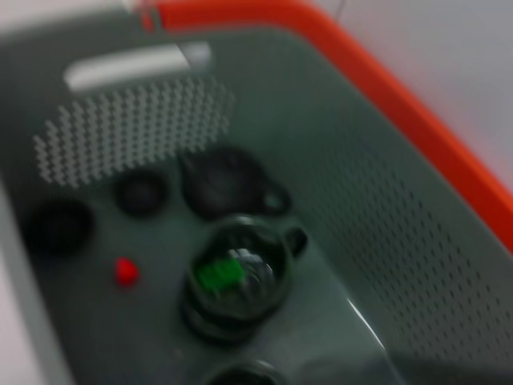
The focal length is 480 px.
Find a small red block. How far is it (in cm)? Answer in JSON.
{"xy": [123, 270], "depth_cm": 39.8}
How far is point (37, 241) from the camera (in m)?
0.40
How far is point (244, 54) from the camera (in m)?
0.40
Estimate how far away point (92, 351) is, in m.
0.37
